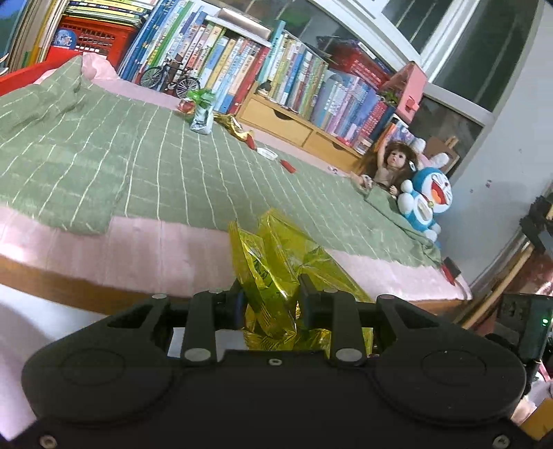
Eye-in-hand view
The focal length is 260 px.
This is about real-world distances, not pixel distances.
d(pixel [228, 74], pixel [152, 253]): 63.1 centimeters
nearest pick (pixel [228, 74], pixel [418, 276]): pixel [418, 276]
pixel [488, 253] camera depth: 61.4 centimeters
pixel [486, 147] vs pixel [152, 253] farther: pixel [486, 147]
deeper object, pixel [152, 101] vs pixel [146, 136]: pixel [152, 101]
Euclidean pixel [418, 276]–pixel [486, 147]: 62.5 centimeters
